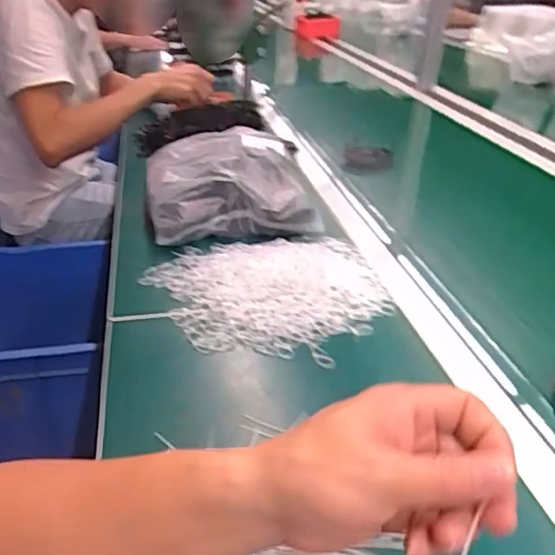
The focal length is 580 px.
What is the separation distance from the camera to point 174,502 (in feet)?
0.954

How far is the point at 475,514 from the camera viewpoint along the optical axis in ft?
0.917

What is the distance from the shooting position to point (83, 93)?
117.9 centimetres

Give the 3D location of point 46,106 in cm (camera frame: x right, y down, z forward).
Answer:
(-43.9, -31.9, 108.6)

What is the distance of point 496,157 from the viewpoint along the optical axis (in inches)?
51.24

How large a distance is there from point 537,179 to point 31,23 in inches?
38.00

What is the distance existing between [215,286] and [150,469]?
0.427m

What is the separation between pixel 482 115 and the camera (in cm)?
161.0

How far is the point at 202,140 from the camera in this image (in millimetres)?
1051

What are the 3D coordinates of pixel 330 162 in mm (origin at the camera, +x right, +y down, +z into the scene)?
(98, -225, 1218)

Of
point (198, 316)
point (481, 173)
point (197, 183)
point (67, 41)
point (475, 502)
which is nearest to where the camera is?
point (475, 502)

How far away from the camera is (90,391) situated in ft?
3.023

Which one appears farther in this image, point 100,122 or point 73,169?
point 73,169

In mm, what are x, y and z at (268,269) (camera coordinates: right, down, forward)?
(-16, -8, 748)

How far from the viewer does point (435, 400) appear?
30.3 cm

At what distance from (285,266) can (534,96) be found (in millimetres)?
1443

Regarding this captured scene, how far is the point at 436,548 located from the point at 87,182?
1.281 m

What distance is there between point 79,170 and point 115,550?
1.202m

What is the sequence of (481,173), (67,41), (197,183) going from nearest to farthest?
1. (197,183)
2. (67,41)
3. (481,173)

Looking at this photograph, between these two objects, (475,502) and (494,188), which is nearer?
(475,502)

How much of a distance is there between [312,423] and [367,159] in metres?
1.020

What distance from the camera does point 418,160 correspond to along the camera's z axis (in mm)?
1511

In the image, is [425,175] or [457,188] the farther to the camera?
[425,175]
